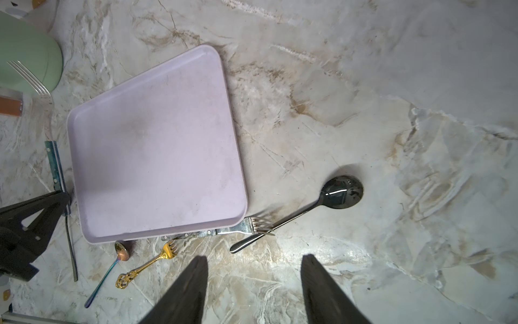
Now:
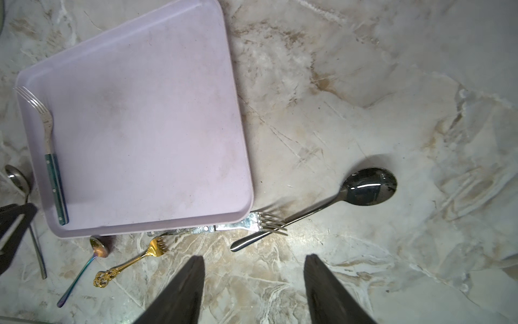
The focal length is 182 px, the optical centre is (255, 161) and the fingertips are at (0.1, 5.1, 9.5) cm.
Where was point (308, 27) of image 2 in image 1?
[286, 65]
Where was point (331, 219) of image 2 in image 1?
[314, 221]
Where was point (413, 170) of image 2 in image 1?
[380, 176]
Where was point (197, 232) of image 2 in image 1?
[202, 236]
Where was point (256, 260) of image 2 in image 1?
[252, 261]
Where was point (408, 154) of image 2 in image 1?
[375, 163]
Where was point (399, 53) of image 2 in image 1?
[359, 82]
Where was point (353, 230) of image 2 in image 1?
[333, 231]
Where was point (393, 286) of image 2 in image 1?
[373, 284]
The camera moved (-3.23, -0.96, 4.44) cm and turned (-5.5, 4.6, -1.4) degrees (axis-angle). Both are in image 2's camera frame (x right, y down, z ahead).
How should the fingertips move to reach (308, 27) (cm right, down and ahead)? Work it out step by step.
Same point in image 1: (286, 65)
Lens distortion: small
With the camera's turn undone = (286, 65) rotated by (5.5, -4.6, 1.4) degrees = (275, 43)
Shift in x = 275 - 308 = -33 px
Pixels from centre = 275 - 255 = 20 px
Depth = (focal length · move right - pixels from centre · move ahead) / shift = (182 · (-3.23) - 20 · 4.44) / (-33) = (-587.86 - 88.8) / (-33) = -676.66 / (-33) = 20.5 cm
Right of the camera ≈ 6.1 cm
Down from the camera ≈ -14.1 cm
Offset = (right, down, depth) - fingertips = (6.1, -14.1, 20.5) - (0.1, 5.1, 9.5) = (6.0, -19.2, 11.0) cm
Between the fingers? no
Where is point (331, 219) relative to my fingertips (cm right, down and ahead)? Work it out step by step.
Same point in image 1: (314, 221)
Lens distortion: small
With the camera's turn undone = (314, 221) rotated by (5.5, -4.6, 1.4) degrees = (296, 202)
Shift in x = 296 - 331 = -35 px
Pixels from centre = 296 - 255 = 41 px
Depth = (focal length · move right - pixels from centre · move ahead) / shift = (182 · (-3.23) - 41 · 4.44) / (-35) = (-587.86 - 182.04) / (-35) = -769.9 / (-35) = 22.0 cm
Right of the camera ≈ 9.3 cm
Down from the camera ≈ 6.6 cm
Offset = (right, down, depth) - fingertips = (9.3, 6.6, 22.0) - (0.1, 5.1, 9.5) = (9.2, 1.5, 12.5) cm
Between the fingers? no
